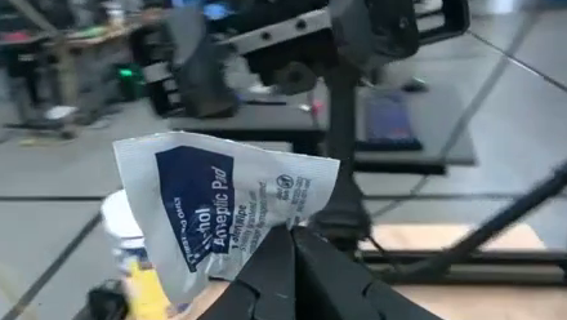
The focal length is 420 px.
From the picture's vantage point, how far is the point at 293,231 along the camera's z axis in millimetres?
103

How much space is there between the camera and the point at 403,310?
64 mm

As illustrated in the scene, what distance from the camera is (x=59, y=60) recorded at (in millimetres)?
4139

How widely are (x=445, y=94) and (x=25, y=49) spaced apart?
415.1 cm

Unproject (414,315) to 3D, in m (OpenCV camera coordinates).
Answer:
(0.019, 0.023, 0.063)

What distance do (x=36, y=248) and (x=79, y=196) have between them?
59.2 cm

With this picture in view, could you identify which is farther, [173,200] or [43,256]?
[43,256]

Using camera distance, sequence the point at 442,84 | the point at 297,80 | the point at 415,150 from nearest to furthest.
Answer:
the point at 297,80, the point at 415,150, the point at 442,84

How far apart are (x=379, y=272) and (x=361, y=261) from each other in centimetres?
3.5

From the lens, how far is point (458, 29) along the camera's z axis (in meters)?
0.224

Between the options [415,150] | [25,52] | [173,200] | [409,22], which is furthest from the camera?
[25,52]

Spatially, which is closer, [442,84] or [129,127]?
[442,84]

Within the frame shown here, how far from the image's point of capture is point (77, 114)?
4.299 m

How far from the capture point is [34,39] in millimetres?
3938

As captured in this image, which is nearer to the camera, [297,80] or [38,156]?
[297,80]

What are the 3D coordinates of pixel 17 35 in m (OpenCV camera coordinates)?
(-2.634, -1.233, 3.910)

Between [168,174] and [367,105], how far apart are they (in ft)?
3.908

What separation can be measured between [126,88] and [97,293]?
433.3 cm

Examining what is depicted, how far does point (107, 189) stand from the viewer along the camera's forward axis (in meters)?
2.956

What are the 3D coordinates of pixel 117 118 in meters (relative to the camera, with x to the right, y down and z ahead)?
(-1.842, -0.464, 4.491)

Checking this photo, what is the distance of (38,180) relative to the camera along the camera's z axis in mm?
3166

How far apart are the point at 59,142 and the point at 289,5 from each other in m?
4.286

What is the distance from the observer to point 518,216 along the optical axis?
0.640 m
